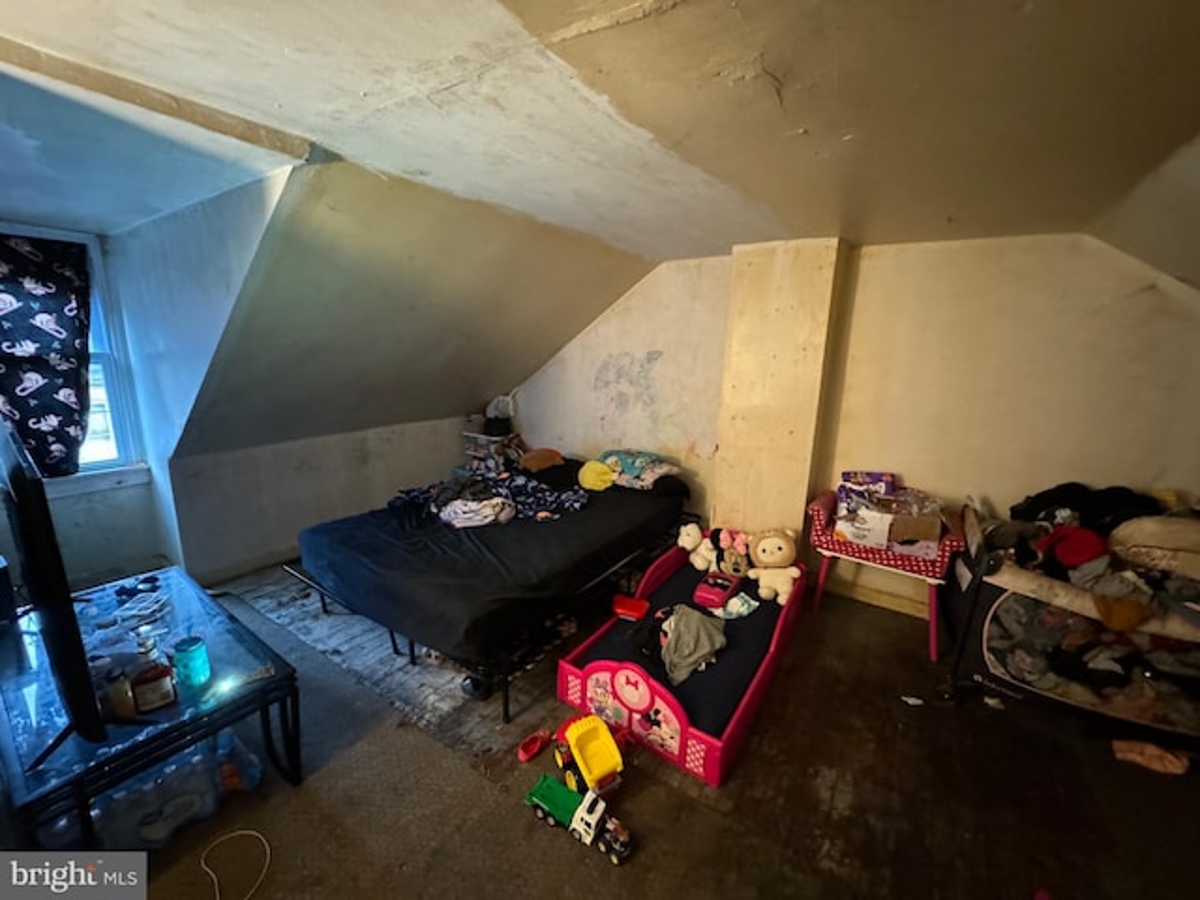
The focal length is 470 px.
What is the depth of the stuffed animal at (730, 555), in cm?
281.2
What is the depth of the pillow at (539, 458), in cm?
372.1
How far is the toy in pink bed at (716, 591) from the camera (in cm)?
251.5
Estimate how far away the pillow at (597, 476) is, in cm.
342.6
